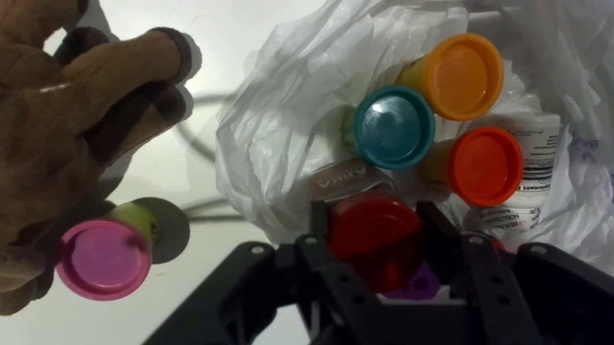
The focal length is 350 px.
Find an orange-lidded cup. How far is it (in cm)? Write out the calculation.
Pixel: (462, 76)
Edge pixels: (431, 108), (485, 39)
Apparent size = √((485 − 431)² + (108 − 39)²) = 88 px
Physical size ≈ 5.0 cm
Depth = focal length × physical size / apparent size = 350 × 5.0 / 88 = 19.9 cm
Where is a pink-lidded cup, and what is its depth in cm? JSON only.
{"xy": [105, 259], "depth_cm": 20.9}
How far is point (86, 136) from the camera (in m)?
0.206
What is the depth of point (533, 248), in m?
0.118
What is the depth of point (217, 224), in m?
0.270
